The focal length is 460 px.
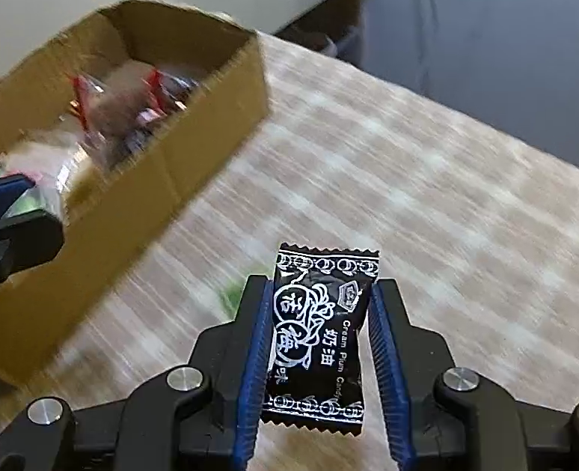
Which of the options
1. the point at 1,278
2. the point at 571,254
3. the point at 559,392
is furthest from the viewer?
the point at 571,254

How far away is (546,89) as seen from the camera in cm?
62.8

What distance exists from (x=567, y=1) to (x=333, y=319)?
0.636 metres

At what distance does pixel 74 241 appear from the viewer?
204 mm

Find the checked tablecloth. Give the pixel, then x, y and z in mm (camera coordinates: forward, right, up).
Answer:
(574, 272), at (221, 157, -25)

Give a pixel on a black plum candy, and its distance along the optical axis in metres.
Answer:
[322,339], 0.116 metres

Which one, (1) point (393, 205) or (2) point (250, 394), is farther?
(1) point (393, 205)

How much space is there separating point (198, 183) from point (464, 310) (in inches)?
6.71

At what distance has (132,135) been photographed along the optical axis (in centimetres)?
23.9

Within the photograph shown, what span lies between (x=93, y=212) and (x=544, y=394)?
0.765 feet

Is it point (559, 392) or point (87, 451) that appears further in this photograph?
point (559, 392)

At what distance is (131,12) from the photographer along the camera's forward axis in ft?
1.079

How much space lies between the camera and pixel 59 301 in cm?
21.3

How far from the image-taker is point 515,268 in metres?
0.229

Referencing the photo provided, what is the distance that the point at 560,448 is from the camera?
0.063m

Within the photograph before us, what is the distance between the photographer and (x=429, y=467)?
6.9 centimetres

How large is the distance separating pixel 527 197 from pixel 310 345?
7.84 inches

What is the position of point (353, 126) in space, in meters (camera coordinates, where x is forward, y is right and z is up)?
(0.298, 0.042, 0.072)

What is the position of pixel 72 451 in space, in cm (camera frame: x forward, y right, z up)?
(6.7, -3.7, -3.8)
